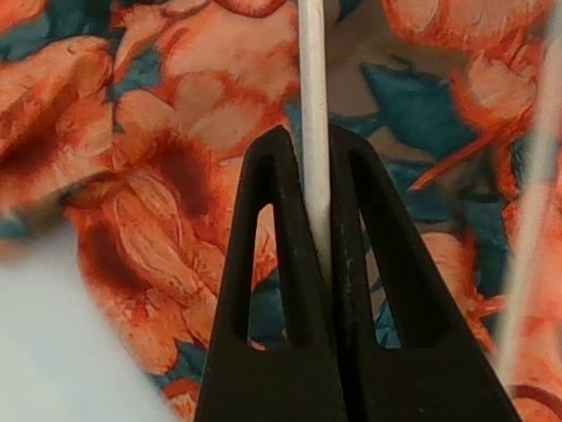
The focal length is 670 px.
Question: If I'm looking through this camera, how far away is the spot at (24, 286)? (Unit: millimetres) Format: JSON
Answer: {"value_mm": 292}

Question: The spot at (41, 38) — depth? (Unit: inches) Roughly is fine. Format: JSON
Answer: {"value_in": 13}

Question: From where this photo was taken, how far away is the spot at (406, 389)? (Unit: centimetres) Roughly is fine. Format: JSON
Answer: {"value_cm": 8}

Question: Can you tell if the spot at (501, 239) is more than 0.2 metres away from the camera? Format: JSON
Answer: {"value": true}

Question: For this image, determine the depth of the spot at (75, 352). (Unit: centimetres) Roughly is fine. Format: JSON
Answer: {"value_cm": 29}

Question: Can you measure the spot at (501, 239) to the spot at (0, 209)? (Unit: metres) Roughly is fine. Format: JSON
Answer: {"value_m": 0.24}

